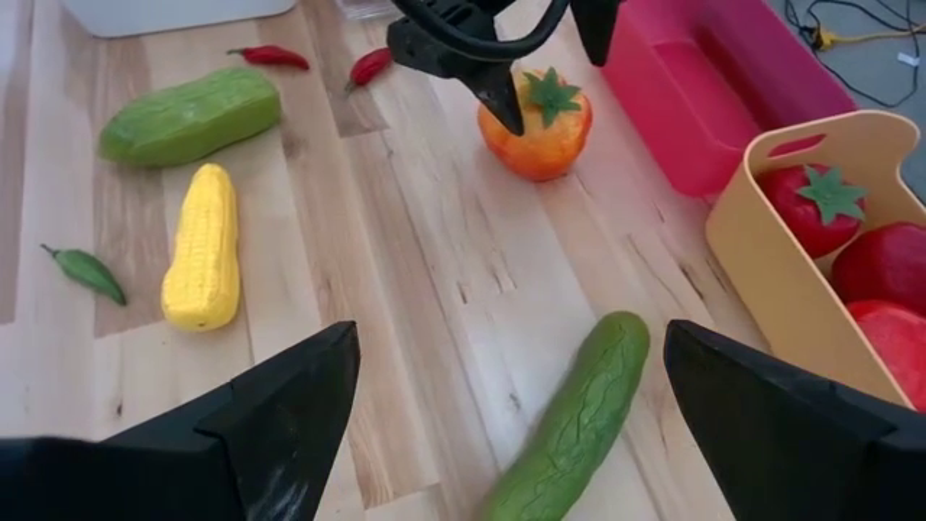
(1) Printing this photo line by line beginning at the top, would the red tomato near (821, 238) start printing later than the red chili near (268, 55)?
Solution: yes
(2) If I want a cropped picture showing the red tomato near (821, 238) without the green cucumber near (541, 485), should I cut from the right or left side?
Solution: left
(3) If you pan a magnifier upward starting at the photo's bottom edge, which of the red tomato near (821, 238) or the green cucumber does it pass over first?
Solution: the green cucumber
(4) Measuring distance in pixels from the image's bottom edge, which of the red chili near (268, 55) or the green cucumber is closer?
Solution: the green cucumber
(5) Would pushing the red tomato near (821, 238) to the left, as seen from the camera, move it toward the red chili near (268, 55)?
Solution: yes
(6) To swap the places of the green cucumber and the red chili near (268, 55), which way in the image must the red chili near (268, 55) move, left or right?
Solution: right
